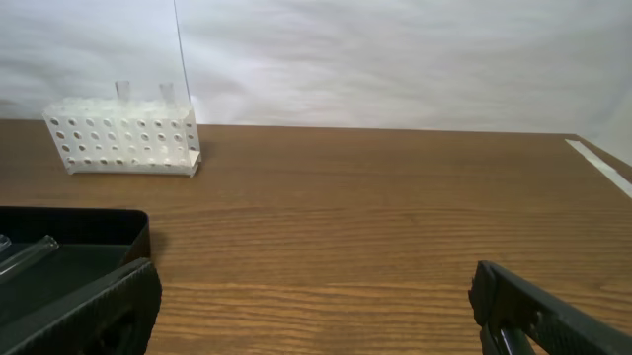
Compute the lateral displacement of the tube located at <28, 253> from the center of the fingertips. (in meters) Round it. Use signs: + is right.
-0.29

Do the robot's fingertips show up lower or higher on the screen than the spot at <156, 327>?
higher

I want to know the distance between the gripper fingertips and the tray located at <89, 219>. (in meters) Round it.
0.32

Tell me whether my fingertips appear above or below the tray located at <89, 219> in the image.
below

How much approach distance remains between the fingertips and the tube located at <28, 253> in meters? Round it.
0.14

